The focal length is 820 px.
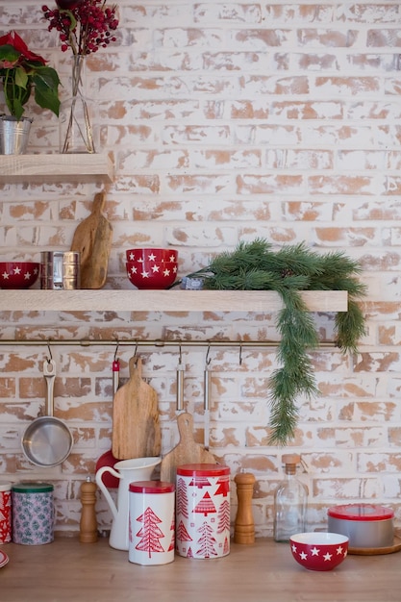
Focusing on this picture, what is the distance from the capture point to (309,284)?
197 cm

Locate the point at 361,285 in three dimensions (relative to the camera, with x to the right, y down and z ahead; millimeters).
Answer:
(400, -39, 2049)

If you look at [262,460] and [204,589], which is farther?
[262,460]

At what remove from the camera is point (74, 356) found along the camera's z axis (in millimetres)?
2109

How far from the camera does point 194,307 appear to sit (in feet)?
6.26

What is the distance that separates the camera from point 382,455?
2.11m

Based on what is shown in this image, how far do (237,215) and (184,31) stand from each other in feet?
1.63

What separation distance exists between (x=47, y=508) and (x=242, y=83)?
3.87 feet

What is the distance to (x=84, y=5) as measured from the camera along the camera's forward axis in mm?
1953

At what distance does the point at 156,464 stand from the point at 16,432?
38 centimetres

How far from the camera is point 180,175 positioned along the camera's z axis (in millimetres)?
2127

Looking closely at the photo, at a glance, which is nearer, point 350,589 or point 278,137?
point 350,589

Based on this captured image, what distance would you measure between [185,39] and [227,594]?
135 centimetres

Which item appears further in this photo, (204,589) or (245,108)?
(245,108)

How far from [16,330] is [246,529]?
0.77 meters

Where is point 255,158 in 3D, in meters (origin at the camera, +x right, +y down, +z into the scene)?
(0.14, -0.37, 2.13)

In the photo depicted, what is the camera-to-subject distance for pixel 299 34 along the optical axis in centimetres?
213

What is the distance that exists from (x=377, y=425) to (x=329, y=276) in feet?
1.36

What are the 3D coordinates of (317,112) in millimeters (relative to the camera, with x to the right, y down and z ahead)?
(304, -487, 2131)

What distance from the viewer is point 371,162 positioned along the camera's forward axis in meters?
2.13

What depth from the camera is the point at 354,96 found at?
213 centimetres
